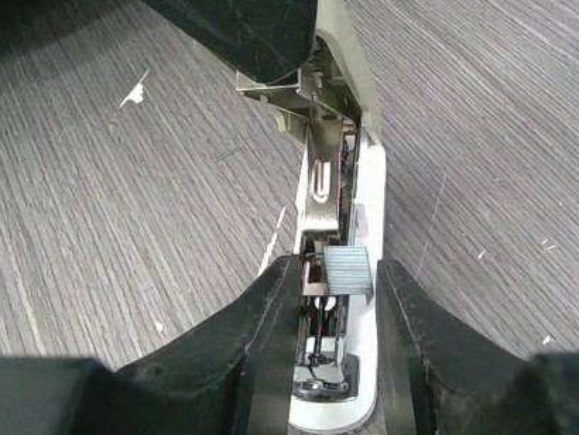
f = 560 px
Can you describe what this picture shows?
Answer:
Seen from above, two dark gripper fingers are at an open, pale-coloured stapler with a small block of silver staples in it, on a grey, streaked surface with a few white scraps and marks.
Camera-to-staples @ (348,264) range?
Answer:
15.0cm.
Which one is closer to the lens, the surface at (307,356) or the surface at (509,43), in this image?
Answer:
The surface at (307,356).
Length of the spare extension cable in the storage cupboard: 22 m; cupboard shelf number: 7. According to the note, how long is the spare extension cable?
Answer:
22 m
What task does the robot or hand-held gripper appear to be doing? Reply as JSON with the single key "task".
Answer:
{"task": "loading a strip of staples into an open stapler"}
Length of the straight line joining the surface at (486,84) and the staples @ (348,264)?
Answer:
11.9cm.
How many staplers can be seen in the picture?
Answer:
Just one
